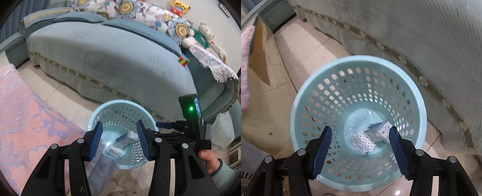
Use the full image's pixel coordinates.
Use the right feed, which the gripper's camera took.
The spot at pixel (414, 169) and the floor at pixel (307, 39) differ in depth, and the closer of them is the spot at pixel (414, 169).
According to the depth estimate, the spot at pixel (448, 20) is twelve centimetres from the camera.
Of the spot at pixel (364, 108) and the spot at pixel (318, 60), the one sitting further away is the spot at pixel (318, 60).
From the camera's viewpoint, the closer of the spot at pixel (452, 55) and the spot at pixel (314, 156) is the spot at pixel (314, 156).
